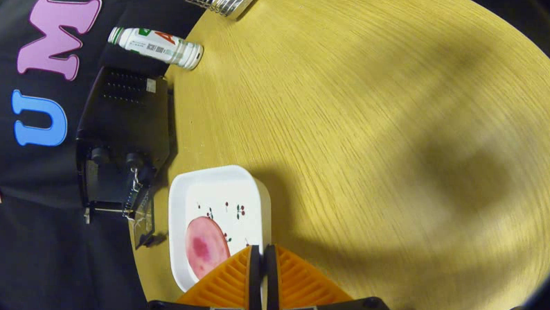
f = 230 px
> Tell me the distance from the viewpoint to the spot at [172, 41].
13.6 inches.
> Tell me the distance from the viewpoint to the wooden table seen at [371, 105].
5.6 inches.
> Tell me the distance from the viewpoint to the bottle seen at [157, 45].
13.0 inches.
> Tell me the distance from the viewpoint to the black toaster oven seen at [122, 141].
12.4 inches.
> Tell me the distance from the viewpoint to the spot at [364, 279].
4.9 inches.
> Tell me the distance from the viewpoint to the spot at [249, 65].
10.1 inches.
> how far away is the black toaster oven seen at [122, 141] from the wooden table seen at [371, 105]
14.2 inches.
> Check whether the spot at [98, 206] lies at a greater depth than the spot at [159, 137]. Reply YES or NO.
YES.
